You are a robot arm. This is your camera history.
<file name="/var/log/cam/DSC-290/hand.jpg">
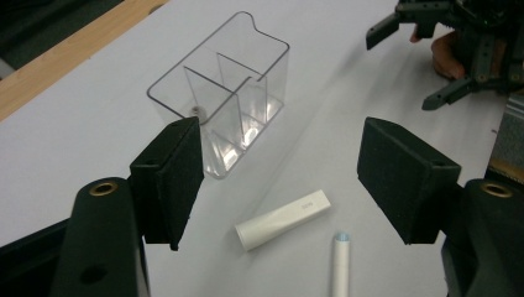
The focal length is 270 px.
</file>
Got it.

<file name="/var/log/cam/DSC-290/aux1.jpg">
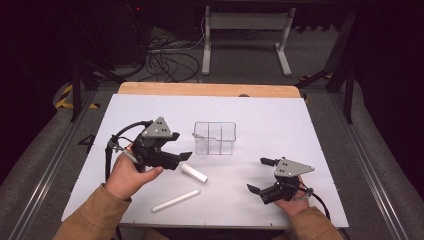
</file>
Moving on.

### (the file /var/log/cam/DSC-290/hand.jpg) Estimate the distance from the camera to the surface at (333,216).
Around 0.263 m.

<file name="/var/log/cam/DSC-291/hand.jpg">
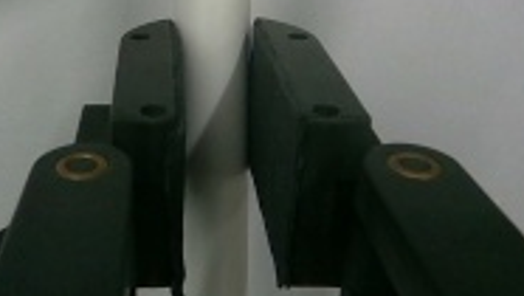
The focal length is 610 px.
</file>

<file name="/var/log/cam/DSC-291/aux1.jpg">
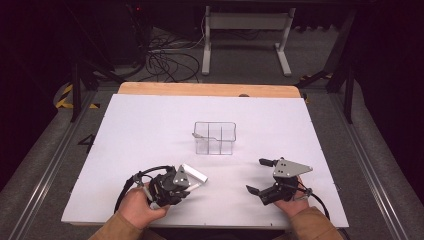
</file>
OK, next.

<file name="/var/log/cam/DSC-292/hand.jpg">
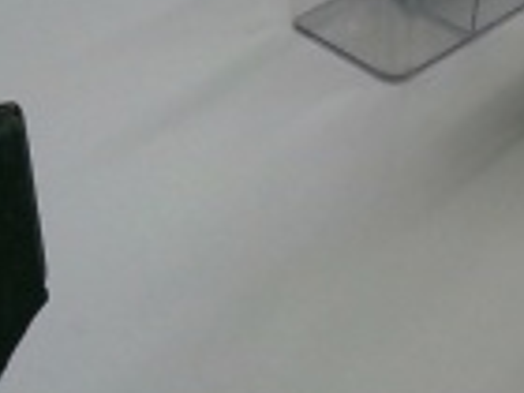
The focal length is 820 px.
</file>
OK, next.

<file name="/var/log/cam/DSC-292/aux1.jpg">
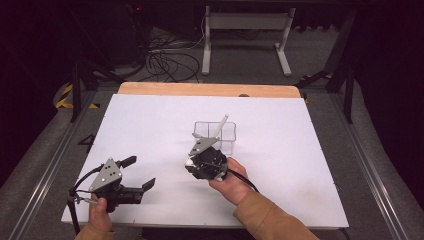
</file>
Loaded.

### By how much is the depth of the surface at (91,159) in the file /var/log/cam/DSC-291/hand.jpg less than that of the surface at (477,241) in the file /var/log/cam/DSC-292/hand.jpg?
0.160 m.

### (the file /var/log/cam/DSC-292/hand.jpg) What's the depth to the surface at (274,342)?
Around 0.214 m.

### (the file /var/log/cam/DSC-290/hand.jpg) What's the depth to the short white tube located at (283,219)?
Around 0.242 m.

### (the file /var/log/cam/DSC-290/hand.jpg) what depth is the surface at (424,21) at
Around 0.279 m.

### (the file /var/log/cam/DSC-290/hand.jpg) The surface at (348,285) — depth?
Around 0.226 m.

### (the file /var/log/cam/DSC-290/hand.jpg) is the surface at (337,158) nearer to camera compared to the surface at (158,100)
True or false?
False.

